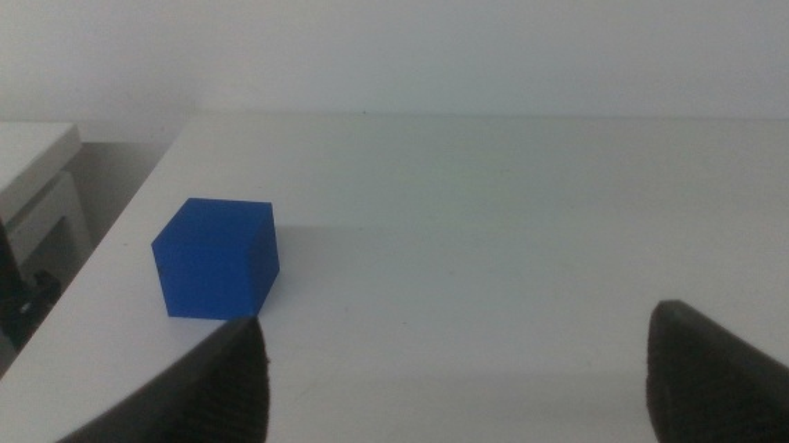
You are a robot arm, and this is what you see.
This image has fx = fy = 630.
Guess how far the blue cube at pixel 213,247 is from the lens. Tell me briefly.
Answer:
The camera is separated from the blue cube at pixel 213,247 by 34.0 centimeters.
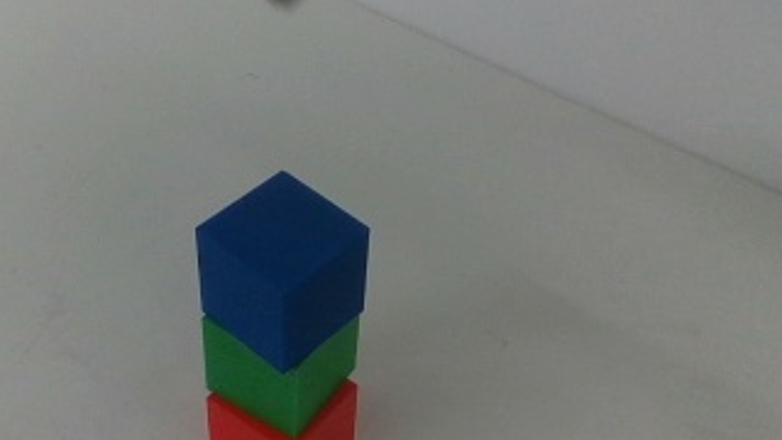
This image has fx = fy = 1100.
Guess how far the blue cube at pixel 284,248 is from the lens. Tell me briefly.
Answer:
The camera is separated from the blue cube at pixel 284,248 by 42.4 centimeters.
